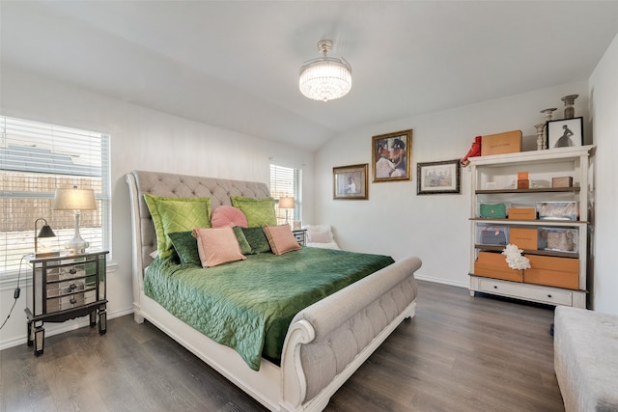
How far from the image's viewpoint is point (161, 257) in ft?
7.86

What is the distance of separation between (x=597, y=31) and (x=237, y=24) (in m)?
2.89

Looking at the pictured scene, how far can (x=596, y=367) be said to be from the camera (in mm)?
1136

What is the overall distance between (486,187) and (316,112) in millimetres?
2553

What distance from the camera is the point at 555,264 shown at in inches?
109

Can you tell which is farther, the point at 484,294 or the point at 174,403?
the point at 484,294

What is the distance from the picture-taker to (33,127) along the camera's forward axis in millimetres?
2252

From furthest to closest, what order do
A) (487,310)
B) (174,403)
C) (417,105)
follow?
(417,105), (487,310), (174,403)

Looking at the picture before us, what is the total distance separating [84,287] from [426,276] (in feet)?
13.6

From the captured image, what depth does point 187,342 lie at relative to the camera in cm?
195

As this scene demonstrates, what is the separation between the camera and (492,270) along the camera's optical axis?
3.12 meters

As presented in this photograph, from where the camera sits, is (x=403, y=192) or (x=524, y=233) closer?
(x=524, y=233)

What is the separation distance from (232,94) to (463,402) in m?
3.51

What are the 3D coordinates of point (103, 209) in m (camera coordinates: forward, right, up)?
(2.66, -2.14, -0.04)

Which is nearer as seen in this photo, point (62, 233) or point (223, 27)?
point (223, 27)

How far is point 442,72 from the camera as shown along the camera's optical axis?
8.96 ft

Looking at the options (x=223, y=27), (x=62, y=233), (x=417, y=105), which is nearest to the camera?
(x=223, y=27)

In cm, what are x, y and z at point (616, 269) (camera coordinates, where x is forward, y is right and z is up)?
(208, 250, -52)

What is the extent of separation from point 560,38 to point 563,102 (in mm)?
1181

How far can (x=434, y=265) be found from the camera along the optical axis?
386 centimetres

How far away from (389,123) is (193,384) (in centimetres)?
417

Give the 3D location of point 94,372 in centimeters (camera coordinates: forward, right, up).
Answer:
(179, -151, -117)

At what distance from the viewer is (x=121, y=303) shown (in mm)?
2703
